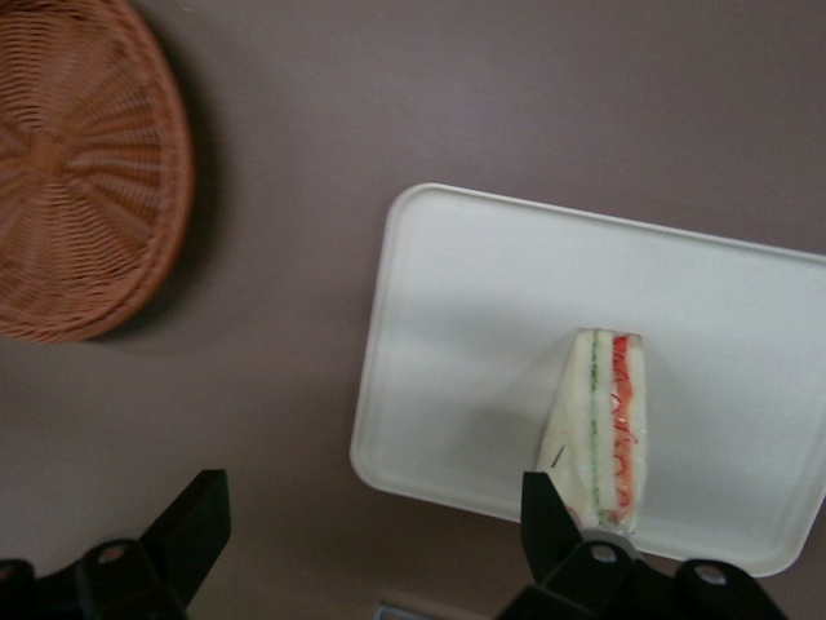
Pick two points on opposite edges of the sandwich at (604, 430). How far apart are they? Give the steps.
Actual size ~ 7.5 cm
Edge pixels: (547, 421), (645, 438)
Size in the image = sqrt((645 - 547)**2 + (438 - 421)**2) = 99 px
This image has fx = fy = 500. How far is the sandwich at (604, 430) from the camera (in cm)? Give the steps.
Depth = focal length * actual size / size in the image = 500 * 7.5 / 99 = 37.9 cm
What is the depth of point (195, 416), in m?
0.461
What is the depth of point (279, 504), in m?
0.470
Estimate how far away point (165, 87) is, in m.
0.336
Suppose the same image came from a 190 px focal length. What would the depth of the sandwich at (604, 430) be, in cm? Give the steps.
Depth = focal length * actual size / size in the image = 190 * 7.5 / 99 = 14.4 cm
